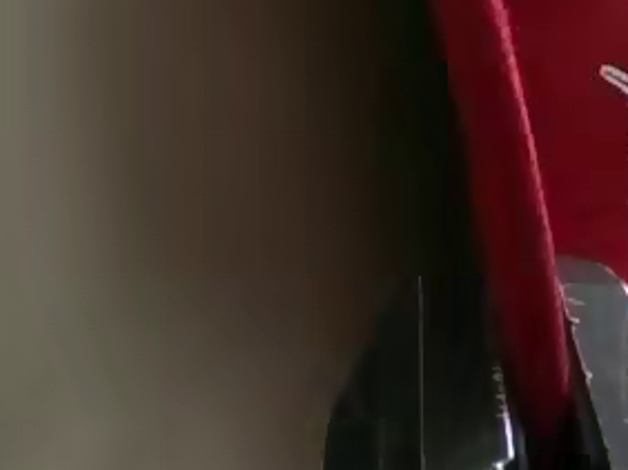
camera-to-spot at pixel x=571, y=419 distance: 68 mm
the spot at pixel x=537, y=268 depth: 71 mm
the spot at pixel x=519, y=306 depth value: 71 mm
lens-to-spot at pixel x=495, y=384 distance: 69 mm
